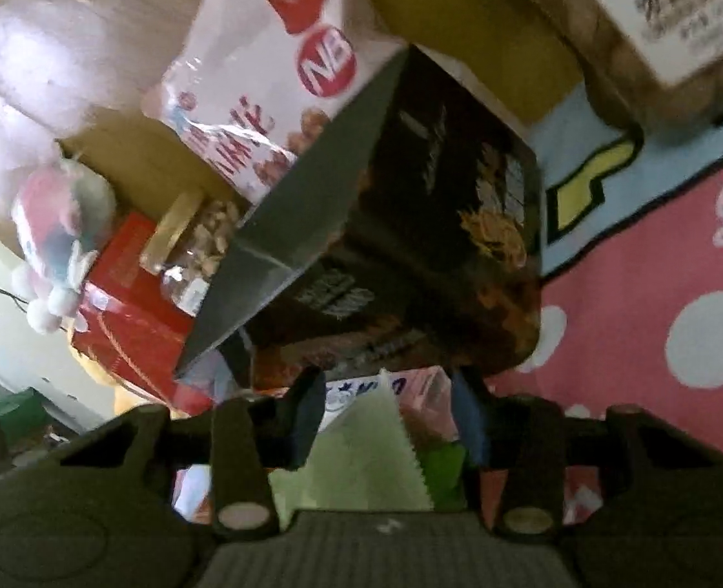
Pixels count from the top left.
distance camera the plush toy at column 64, row 224
A) 0.816 m
B) 0.424 m
C) 1.571 m
D) 0.220 m
B
In this picture, how far from the camera is the spot at pixel column 366, row 358?
A) 0.185 m
B) 0.388 m
A
How far from the camera would you say the spot at pixel column 394, row 334 is?
A) 0.166 m
B) 0.103 m
A
what is distance of the spot at pixel column 0, row 373 to the camera
A) 0.488 m
B) 0.263 m
C) 0.906 m
D) 0.142 m
C
